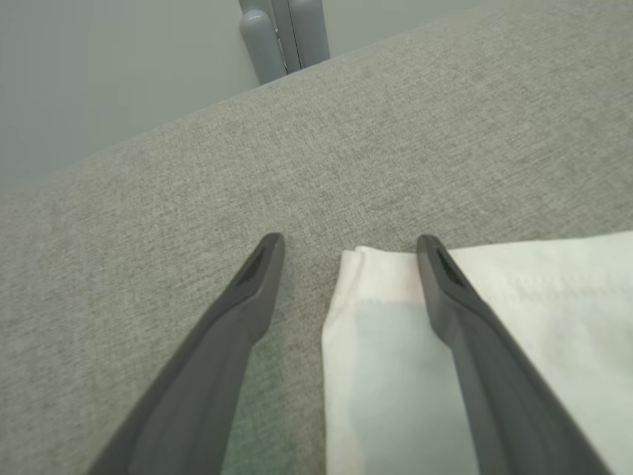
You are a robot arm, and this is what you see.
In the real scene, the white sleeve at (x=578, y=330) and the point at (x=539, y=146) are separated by 6.6 cm, point to point.
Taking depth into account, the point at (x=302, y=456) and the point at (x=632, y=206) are 12.8 cm apart.
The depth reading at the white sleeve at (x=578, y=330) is 8.6 cm.
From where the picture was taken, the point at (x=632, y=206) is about 9.6 cm away.
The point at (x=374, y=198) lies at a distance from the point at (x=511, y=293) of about 5.4 cm.
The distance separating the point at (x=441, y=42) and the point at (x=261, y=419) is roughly 17.5 cm.
